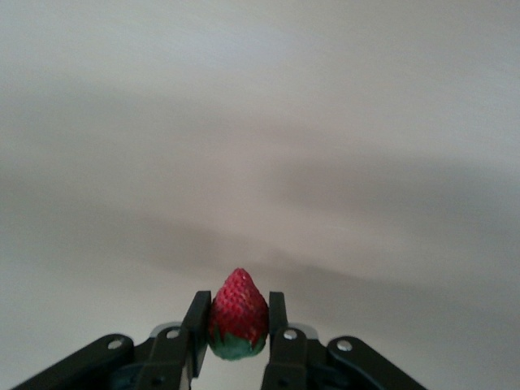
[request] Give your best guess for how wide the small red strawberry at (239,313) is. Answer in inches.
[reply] 1.0 in
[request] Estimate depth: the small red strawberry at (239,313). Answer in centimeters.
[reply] 12.9 cm
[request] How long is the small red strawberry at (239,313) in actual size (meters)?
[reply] 0.038 m
